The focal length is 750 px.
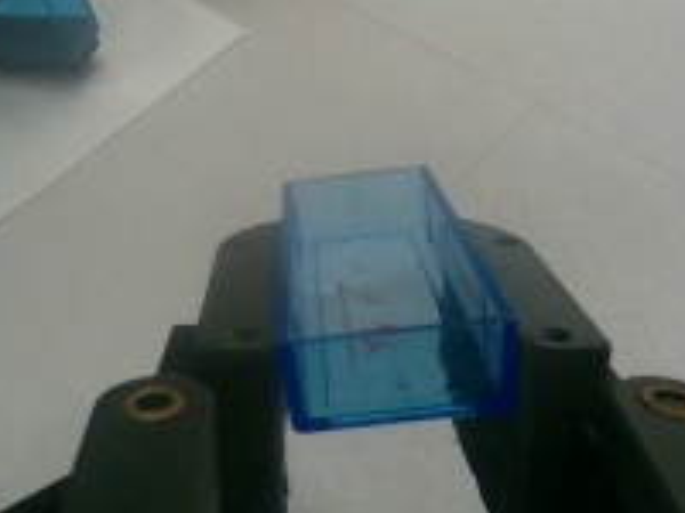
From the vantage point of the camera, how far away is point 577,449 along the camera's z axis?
7.8cm

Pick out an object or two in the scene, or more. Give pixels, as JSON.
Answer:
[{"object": "cap", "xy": [392, 299]}]

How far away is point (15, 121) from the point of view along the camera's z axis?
0.261 m

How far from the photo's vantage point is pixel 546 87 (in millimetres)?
246

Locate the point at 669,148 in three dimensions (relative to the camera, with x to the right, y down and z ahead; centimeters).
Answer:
(9.7, -3.2, 22.7)

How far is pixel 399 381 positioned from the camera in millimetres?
79

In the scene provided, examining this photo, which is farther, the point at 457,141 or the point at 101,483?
the point at 457,141

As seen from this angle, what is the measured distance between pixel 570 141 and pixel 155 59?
15.0 cm

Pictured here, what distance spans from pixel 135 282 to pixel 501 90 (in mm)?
133

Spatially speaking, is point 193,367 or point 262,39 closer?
point 193,367

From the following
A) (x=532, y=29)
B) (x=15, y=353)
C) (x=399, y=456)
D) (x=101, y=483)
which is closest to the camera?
(x=101, y=483)

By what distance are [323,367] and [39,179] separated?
197 millimetres

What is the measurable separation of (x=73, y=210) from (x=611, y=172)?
0.167 meters

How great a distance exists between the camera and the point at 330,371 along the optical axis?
0.260 ft

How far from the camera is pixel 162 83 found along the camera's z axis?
0.868 feet

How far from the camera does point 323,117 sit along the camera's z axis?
9.77 inches

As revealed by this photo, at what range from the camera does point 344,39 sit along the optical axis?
268 millimetres

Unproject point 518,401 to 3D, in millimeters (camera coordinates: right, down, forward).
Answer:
(18, 15, 78)
